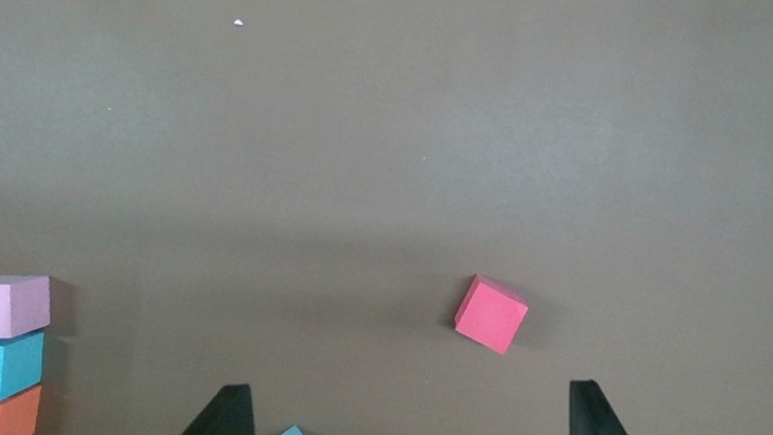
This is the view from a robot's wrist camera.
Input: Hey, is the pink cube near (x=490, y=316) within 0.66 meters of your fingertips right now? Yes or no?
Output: yes
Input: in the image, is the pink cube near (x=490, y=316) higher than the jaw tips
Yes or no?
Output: yes
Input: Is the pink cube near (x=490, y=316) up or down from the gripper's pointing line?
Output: down
